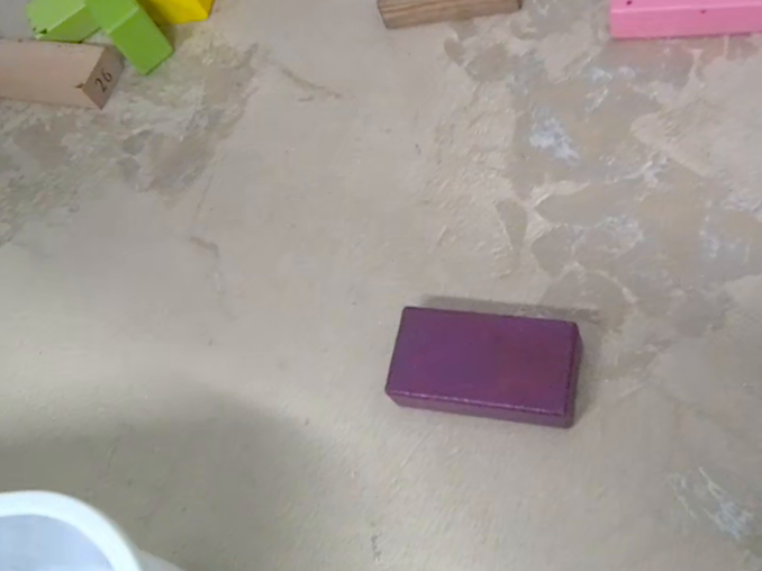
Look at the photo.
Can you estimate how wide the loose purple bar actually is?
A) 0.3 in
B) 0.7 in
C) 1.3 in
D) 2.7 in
C
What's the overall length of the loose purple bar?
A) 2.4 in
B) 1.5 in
A
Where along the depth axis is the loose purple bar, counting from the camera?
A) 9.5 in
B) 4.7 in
A
